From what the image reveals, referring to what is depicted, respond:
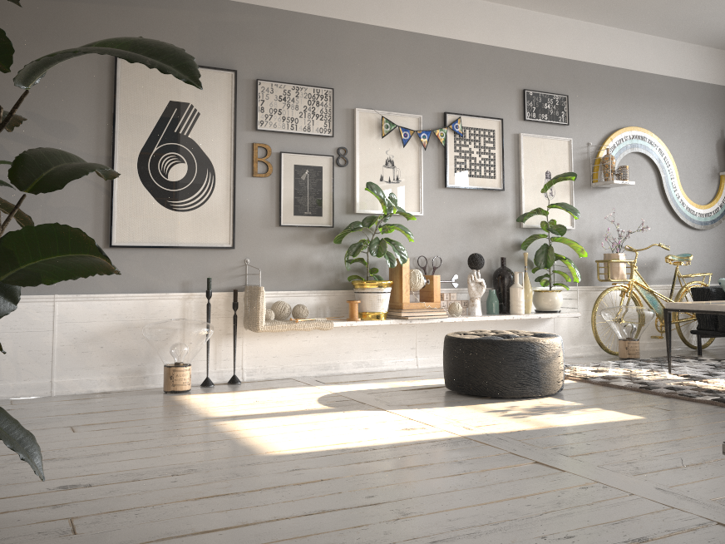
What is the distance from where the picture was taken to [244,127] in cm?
506

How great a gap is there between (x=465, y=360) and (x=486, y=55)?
9.50 ft

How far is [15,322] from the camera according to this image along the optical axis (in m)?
4.42

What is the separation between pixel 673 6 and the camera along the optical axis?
6134 mm

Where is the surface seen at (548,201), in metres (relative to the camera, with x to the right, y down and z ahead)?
(1.60, -0.60, 6.27)

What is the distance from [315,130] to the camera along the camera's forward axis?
5.28 m

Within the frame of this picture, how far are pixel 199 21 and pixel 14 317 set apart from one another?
224 centimetres

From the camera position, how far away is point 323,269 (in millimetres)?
5333

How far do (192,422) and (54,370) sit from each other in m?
1.34

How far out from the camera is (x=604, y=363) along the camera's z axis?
18.8 feet

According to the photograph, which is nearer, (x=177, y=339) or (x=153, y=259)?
(x=177, y=339)

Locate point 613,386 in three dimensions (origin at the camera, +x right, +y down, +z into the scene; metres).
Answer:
(1.57, 0.71, 4.67)

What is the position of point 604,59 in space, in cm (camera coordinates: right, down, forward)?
(223, -196, 663)

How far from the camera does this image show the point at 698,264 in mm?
7160

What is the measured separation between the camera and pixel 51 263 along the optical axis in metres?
1.03

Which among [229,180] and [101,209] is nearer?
[101,209]

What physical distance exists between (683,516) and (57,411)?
309cm

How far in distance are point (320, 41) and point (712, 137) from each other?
433 cm

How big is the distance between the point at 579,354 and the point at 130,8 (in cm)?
451

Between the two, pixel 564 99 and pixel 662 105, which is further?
pixel 662 105

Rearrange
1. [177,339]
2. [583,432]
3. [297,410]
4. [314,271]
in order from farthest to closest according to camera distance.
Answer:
1. [314,271]
2. [177,339]
3. [297,410]
4. [583,432]

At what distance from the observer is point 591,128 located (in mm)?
6543

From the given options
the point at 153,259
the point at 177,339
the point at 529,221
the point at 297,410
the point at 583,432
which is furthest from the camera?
the point at 529,221
